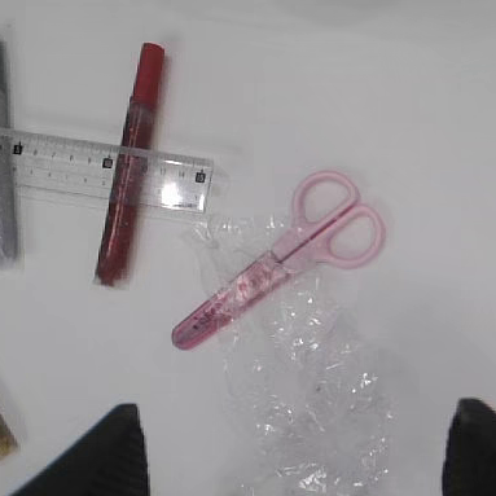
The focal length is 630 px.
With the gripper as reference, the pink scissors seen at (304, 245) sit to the right.
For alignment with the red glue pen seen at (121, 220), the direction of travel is left.
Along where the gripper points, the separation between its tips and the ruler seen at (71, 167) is 0.23 meters.
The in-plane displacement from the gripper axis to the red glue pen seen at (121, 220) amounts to 0.08 meters to the left and 0.03 meters down.
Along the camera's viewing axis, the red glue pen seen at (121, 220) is 0.33 meters out.
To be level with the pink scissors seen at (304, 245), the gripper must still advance 0.21 meters.
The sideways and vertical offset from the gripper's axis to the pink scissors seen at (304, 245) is 0.01 meters to the right and 0.04 meters down.
